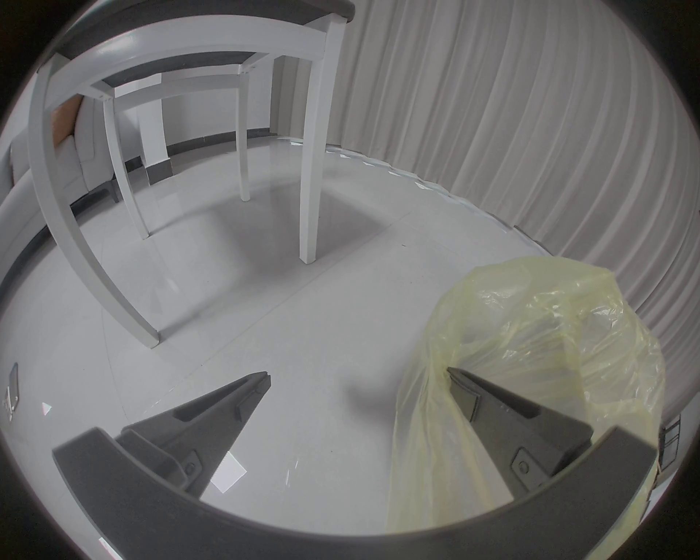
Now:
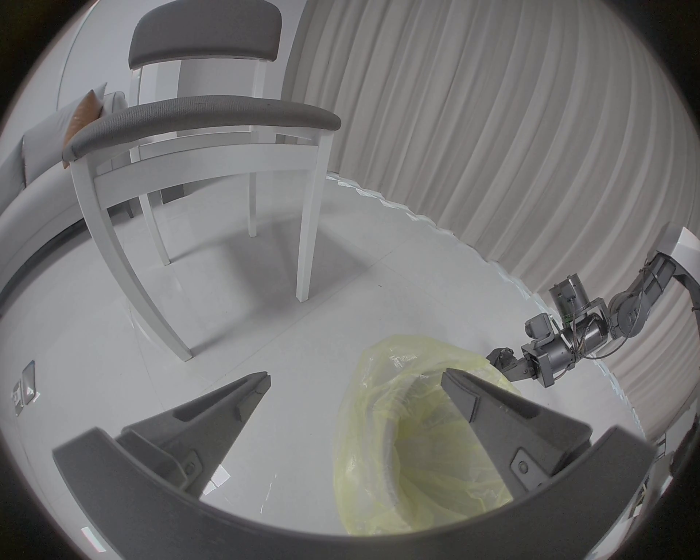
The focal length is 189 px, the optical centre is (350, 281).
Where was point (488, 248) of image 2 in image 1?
[509, 212]
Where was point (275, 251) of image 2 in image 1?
[273, 213]
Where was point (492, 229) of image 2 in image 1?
[512, 193]
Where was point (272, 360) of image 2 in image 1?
[269, 339]
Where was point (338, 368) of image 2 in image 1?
[364, 348]
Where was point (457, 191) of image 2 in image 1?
[471, 152]
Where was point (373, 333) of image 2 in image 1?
[405, 299]
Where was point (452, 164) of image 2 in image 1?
[463, 125]
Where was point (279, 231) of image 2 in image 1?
[277, 195]
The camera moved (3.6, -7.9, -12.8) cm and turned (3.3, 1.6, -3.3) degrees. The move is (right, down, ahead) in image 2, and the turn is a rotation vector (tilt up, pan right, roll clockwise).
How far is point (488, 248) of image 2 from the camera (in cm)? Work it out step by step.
Same point in image 1: (509, 212)
Lens distortion: too large to triangulate
Estimated depth ≈ 103.6 cm
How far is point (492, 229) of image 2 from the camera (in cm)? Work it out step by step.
Same point in image 1: (512, 193)
Lens distortion: too large to triangulate
Estimated depth ≈ 99.1 cm
